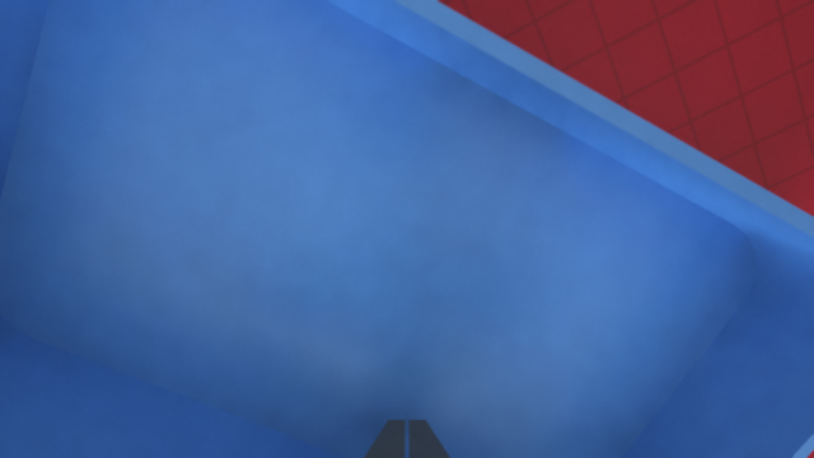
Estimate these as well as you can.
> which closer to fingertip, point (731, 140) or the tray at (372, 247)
tray at (372, 247)
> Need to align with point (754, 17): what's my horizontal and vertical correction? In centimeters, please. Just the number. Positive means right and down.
7.5, -10.2
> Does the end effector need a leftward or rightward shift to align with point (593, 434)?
right
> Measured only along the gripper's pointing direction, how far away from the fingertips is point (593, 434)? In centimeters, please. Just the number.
0.7
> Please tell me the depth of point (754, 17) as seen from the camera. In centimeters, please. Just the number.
8.8
